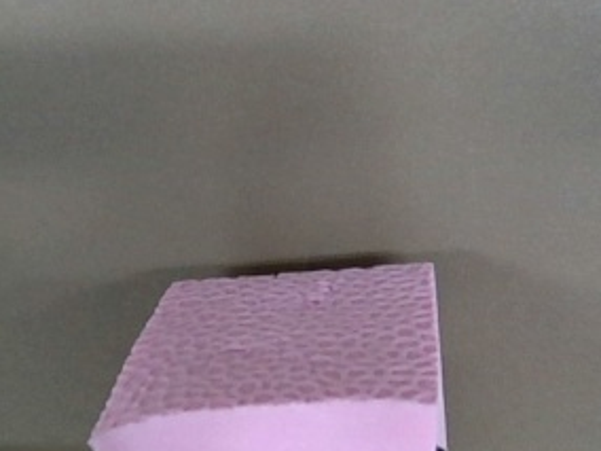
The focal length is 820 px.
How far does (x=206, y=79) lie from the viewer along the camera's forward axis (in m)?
0.193

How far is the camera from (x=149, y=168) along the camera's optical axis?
0.201 m

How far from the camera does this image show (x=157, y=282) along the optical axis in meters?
0.209

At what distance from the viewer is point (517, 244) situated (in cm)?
19.8

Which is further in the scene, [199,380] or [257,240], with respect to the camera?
[257,240]

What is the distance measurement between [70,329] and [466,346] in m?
0.101

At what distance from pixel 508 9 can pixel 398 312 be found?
0.075 meters

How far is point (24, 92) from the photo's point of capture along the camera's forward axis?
0.198 m

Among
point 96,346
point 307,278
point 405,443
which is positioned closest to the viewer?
point 405,443

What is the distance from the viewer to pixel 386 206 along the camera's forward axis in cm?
19.8

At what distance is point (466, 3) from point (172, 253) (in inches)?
3.67

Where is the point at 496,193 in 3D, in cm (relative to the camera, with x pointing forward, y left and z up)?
(19.5, -4.7, 0.8)

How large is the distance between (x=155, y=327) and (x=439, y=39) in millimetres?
90

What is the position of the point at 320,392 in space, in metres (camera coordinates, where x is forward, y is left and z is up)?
(0.134, -0.003, -0.027)

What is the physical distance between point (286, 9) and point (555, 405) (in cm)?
12.0

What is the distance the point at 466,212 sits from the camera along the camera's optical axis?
197mm

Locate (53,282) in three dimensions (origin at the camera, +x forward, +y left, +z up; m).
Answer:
(0.212, 0.062, -0.014)

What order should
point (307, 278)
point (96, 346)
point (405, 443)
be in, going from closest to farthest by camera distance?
1. point (405, 443)
2. point (307, 278)
3. point (96, 346)

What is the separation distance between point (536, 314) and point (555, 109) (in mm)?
52

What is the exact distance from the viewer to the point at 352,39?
18.8 cm

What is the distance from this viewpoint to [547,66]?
185 mm

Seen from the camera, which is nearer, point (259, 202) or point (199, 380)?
point (199, 380)

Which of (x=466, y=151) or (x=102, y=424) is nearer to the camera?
(x=102, y=424)
